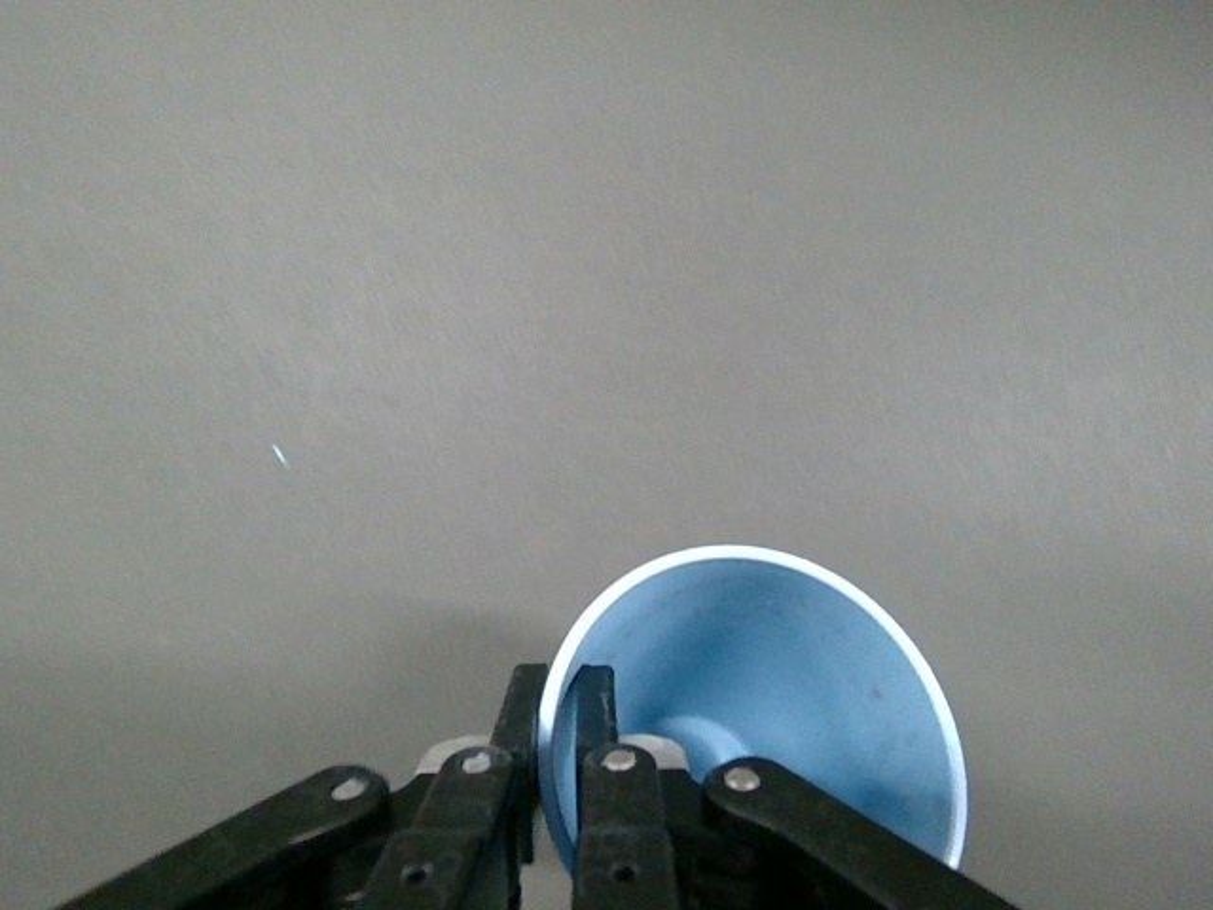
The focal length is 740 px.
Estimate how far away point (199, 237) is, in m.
0.279
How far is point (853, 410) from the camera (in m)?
0.277
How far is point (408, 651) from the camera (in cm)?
26.4
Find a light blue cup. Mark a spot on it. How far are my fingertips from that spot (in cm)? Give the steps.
Where the fingertips would meet: at (566, 741), depth ~ 16.4 cm
Light blue cup: at (743, 653), depth ~ 19.8 cm
Forward = object depth - fingertip depth = 19.8 - 16.4 = 3.4 cm
Right of the fingertips ~ 4.6 cm
Down from the fingertips ~ -1.1 cm
Straight-line distance = sqrt(forward**2 + right**2 + down**2) = sqrt(3.4**2 + 4.6**2 + (-1.1)**2) = 5.8 cm
